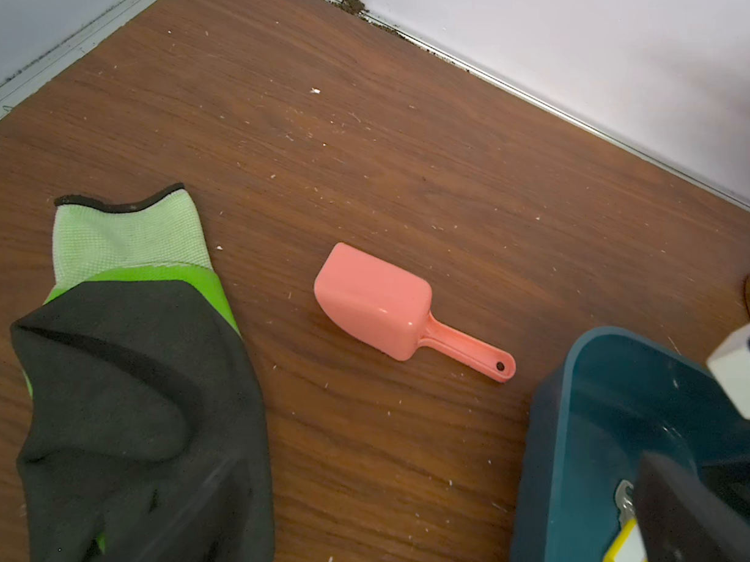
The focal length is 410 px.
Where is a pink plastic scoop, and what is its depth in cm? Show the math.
Pixel: (373, 297)
Endpoints: (320, 272), (513, 373)
Size in the image = √((513 − 320)² + (373 − 272)²) = 218 px
Physical size ≈ 15.4 cm
Distance = focal length × physical size / size in the image = 410 × 15.4 / 218 = 29.0 cm
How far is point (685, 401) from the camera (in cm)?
29.1
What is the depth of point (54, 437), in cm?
19.5
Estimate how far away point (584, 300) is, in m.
0.372
